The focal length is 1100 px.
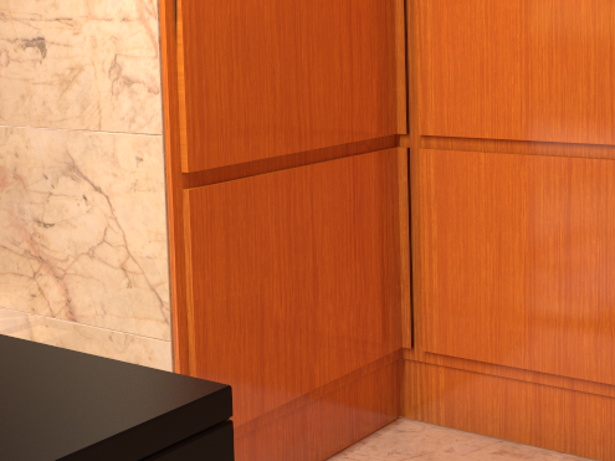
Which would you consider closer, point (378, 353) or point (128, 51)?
point (128, 51)

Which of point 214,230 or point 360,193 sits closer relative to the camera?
point 214,230

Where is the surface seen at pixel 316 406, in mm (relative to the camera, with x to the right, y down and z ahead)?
(34, 594, 3835)

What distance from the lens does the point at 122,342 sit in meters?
3.40

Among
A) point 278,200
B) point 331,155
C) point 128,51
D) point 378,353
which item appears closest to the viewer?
point 128,51

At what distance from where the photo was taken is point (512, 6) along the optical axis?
3.62 metres

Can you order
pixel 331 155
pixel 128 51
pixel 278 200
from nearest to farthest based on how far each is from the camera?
pixel 128 51, pixel 278 200, pixel 331 155

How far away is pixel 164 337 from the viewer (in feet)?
10.8

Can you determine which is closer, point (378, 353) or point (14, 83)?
point (14, 83)

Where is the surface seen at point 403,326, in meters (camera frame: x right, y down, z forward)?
(0.36, 0.35, 4.14)

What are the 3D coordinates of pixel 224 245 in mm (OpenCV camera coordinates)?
(-245, 41, 3335)

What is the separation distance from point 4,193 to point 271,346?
38.9 inches

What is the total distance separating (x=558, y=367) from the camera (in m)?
3.76

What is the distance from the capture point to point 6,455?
103 cm

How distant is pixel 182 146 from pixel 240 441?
97cm

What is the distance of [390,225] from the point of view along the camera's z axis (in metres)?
4.02

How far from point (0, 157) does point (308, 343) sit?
45.6 inches

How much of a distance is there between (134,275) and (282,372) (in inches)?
24.0

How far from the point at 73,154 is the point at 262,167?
568 millimetres

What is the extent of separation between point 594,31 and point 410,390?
154cm

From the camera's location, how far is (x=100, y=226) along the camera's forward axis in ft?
11.1

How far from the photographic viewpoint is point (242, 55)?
10.9 feet

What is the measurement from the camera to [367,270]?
393cm
